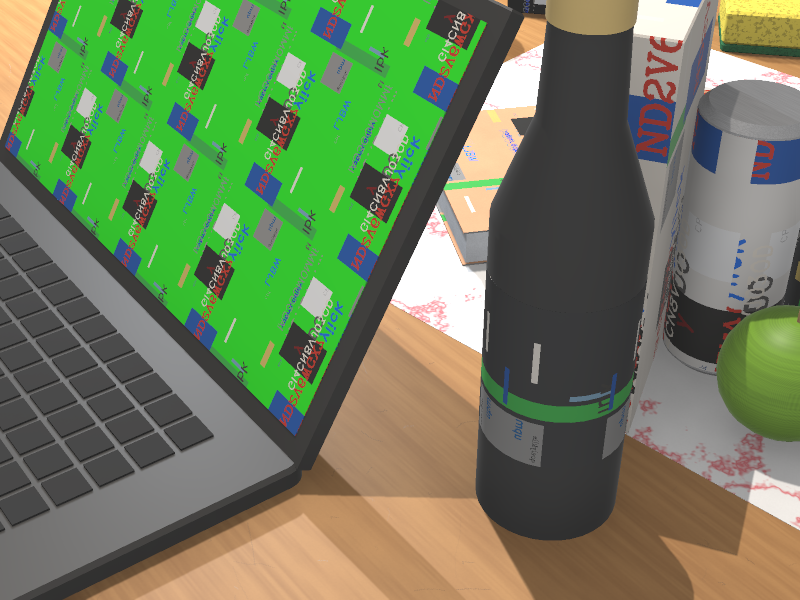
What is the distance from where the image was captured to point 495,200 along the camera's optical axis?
453mm

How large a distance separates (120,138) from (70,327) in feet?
0.361

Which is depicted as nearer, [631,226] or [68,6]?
[631,226]

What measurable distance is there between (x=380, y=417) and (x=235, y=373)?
0.069 meters

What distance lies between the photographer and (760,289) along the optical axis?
565 millimetres

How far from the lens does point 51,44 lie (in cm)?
72.0

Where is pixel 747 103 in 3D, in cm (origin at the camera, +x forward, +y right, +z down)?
(53.8, 15.0, -8.5)

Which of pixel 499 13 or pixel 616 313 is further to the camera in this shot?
pixel 499 13

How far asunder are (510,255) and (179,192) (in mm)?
228

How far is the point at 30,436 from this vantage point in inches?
21.36

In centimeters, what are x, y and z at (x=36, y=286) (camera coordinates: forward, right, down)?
(63.8, -18.6, -0.7)

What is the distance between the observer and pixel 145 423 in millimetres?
550

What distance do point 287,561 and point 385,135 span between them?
0.178 m

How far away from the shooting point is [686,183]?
566 mm

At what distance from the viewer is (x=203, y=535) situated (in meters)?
0.512

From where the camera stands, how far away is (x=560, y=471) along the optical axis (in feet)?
1.603

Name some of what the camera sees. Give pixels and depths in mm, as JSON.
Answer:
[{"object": "bottle", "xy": [565, 286], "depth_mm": 438}]

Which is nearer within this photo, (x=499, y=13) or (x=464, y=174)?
(x=499, y=13)
